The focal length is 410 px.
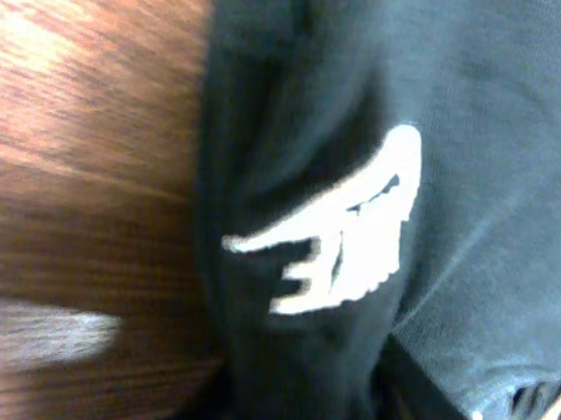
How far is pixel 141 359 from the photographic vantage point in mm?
78

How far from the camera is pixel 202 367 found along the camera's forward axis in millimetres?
88

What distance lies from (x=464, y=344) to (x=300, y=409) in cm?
6.3

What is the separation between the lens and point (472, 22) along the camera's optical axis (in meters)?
0.078

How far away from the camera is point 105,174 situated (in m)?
0.060

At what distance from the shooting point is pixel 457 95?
0.082 meters

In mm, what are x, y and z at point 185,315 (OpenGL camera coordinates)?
(-18, -20, -80)

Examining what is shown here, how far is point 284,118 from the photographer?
0.211ft

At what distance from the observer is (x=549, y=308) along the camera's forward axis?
12.9 cm

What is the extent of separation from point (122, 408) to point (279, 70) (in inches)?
2.71

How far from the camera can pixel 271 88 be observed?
0.065 metres

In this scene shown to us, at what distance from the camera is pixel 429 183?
0.275ft

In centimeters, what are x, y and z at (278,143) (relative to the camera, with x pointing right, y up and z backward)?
(0.0, 1.1, -6.5)

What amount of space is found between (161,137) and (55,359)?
0.039 metres

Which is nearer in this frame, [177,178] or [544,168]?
[177,178]

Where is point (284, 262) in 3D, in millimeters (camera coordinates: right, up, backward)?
(1, -9, -69)

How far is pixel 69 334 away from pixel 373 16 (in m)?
0.070

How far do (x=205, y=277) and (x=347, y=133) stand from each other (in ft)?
0.119

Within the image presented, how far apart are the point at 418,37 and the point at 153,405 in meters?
0.088

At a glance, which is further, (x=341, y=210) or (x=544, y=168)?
(x=544, y=168)

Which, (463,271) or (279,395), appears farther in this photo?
(463,271)
